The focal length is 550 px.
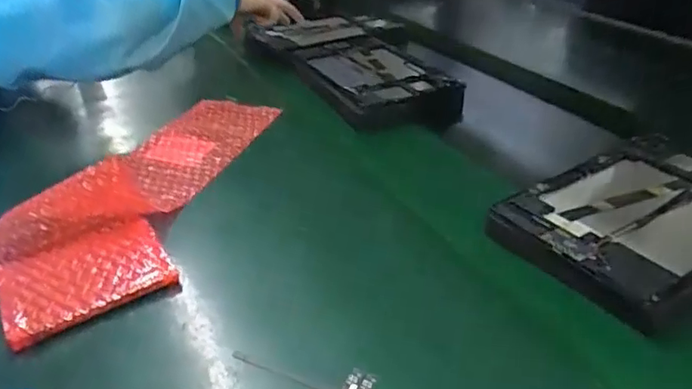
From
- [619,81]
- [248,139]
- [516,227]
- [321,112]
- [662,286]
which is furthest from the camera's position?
[619,81]

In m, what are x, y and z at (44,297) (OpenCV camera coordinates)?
(-0.226, 0.078, 0.413)

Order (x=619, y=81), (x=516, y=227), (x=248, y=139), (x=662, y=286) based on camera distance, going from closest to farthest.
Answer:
(x=662, y=286)
(x=516, y=227)
(x=248, y=139)
(x=619, y=81)

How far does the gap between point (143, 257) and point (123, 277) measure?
28 millimetres

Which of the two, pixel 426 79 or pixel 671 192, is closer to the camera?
pixel 671 192

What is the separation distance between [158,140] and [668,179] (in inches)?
20.83

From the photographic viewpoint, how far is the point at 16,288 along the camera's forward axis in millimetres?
421

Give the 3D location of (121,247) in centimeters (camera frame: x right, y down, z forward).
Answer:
(-19.0, 4.5, 46.6)

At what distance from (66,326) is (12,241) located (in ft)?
0.365

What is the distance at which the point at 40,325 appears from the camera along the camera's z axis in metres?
0.393

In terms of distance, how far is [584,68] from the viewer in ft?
3.007

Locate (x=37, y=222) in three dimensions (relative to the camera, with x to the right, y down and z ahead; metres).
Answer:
(-0.257, 0.023, 0.457)

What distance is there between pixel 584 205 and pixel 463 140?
0.577ft

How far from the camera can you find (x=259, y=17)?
0.851 metres

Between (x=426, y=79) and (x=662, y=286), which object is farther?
(x=426, y=79)

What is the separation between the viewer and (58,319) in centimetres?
39.6

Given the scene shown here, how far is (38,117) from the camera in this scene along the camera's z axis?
82.2 cm

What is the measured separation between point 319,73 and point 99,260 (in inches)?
16.79

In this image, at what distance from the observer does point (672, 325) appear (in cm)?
39.0

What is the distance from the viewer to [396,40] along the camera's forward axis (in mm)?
896

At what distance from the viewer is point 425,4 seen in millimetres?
1132

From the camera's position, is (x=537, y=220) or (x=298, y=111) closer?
(x=537, y=220)

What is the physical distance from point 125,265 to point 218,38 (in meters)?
0.559
